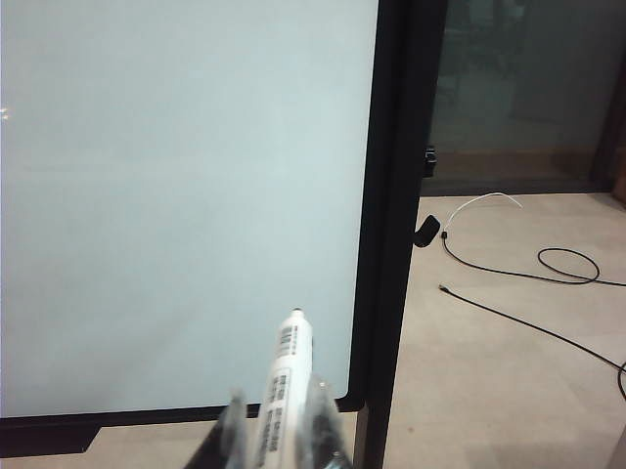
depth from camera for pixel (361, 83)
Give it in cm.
27 cm
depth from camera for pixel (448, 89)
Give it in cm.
223 cm
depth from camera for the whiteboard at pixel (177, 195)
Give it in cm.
30 cm
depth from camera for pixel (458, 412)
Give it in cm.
119 cm
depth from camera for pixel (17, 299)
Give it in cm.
32 cm
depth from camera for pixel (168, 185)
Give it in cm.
29 cm
